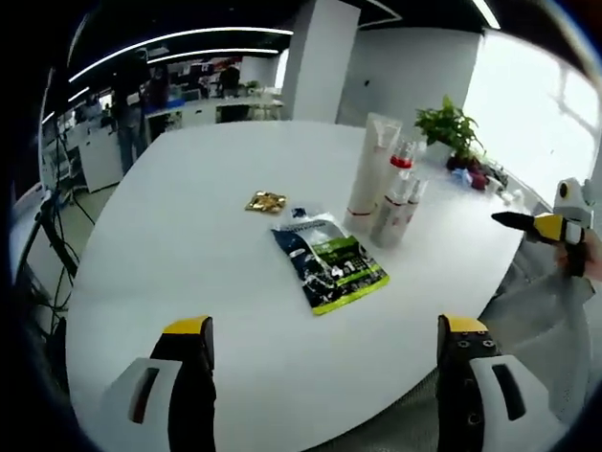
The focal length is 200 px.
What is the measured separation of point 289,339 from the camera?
18.2 cm

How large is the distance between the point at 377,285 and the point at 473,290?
196 millimetres

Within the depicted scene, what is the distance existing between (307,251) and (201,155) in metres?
0.464

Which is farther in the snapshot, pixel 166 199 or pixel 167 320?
pixel 166 199

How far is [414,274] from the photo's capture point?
0.870 feet

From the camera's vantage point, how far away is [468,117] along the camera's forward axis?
0.682m

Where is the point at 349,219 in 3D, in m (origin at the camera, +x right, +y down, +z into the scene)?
(0.078, -0.010, 0.320)

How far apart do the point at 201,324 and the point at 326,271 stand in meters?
0.184

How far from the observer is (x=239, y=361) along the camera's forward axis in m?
0.156

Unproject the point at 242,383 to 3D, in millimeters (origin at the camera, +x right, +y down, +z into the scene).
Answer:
(-57, 142, 138)

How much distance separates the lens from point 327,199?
396mm

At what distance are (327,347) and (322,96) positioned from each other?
2.932 meters

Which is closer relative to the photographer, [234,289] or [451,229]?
[234,289]

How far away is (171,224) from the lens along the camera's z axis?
11.37 inches

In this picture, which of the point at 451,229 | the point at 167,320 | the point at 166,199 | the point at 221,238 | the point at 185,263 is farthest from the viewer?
the point at 451,229

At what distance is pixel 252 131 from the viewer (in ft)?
2.527

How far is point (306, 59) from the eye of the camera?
193.7 cm
